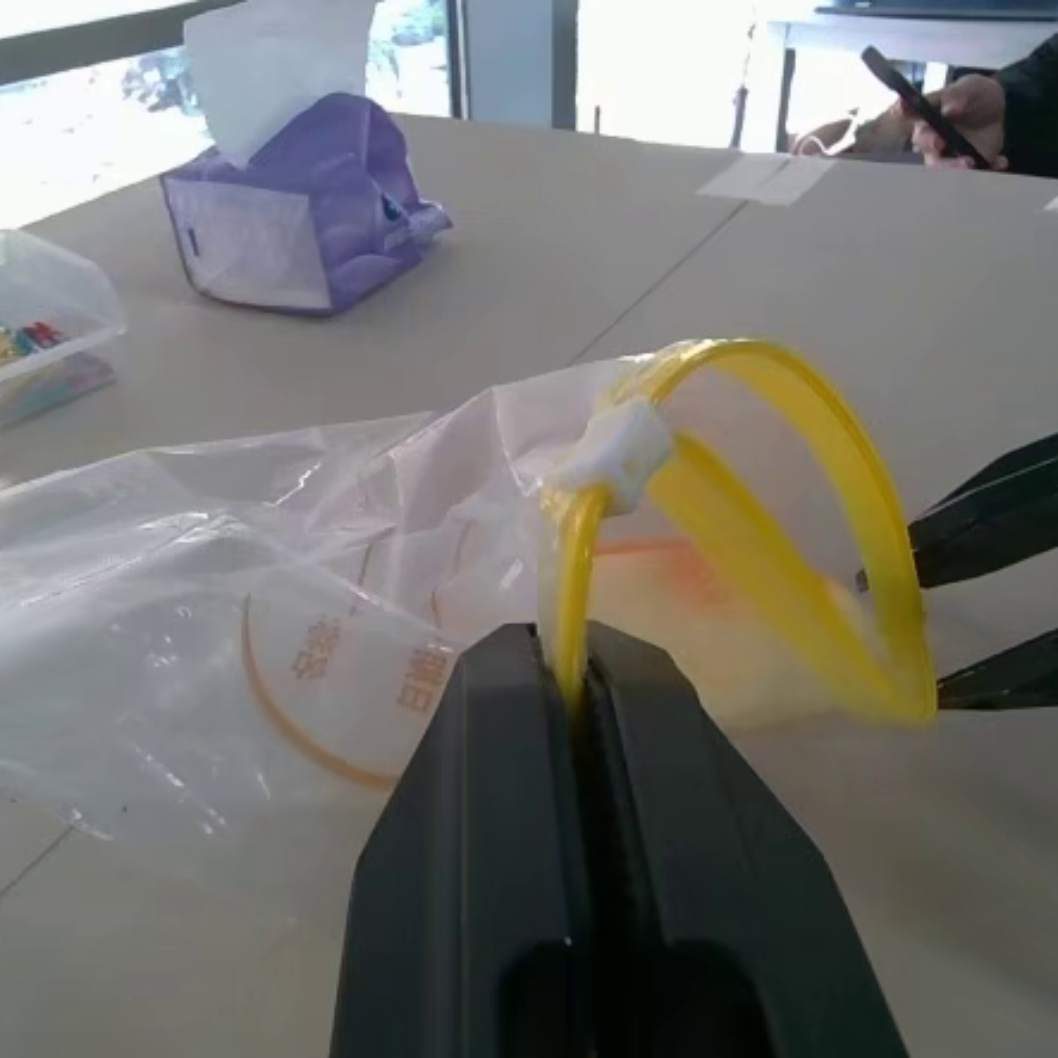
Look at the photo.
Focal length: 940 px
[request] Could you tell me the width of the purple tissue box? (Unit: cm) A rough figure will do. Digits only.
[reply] 8
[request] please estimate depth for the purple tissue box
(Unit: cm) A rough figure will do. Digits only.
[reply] 42
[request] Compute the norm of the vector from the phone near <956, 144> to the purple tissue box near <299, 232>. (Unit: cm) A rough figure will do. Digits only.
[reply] 67
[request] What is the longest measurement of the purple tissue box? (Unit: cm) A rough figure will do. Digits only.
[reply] 13
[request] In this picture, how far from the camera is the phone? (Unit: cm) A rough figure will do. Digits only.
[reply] 80
